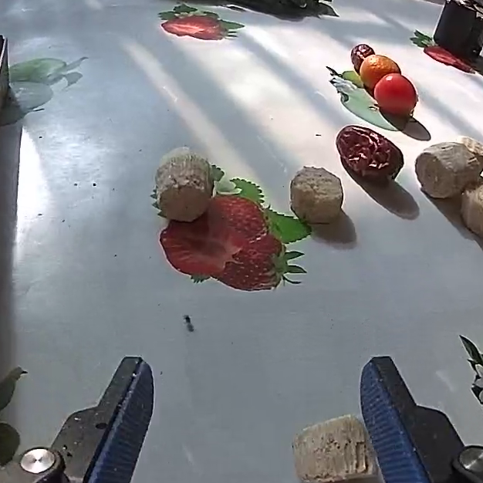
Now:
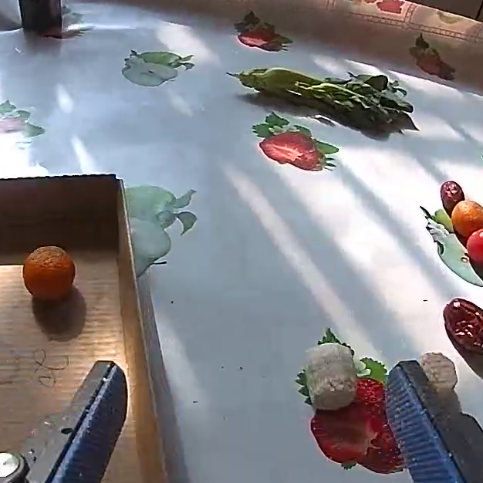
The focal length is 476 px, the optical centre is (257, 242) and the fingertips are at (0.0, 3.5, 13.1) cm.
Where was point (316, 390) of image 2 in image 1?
[161, 190]
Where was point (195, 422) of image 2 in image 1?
[35, 233]
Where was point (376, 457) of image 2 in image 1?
[236, 272]
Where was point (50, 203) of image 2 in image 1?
out of view
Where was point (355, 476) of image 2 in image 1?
[206, 290]
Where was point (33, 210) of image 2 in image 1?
out of view
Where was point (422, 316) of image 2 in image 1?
[312, 148]
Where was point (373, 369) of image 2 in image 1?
[245, 188]
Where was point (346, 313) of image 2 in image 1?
[222, 142]
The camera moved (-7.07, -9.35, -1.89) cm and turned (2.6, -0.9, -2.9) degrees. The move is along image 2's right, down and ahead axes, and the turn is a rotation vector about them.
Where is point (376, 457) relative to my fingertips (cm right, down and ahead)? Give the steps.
Same point in image 1: (236, 272)
Lens distortion: too large to triangulate
Depth by eye ≈ 23.2 cm
Right of the camera ≈ 6.4 cm
Down from the camera ≈ 11.6 cm
Offset = (right, down, depth) − fingertips = (6.4, 11.6, 23.2) − (0.0, 3.5, 13.1) = (6.4, 8.1, 10.1) cm
Between the fingers? no
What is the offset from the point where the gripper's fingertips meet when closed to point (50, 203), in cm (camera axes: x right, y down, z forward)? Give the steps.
Same point in image 1: out of view, so can't triangulate
Depth by eye ≈ 29.1 cm
Right of the camera ≈ -13.6 cm
Down from the camera ≈ -2.6 cm
Offset = (right, down, depth) − fingertips = (-13.6, -2.6, 29.1) − (0.0, 3.5, 13.1) = (-13.6, -6.1, 16.0) cm
Between the fingers? no
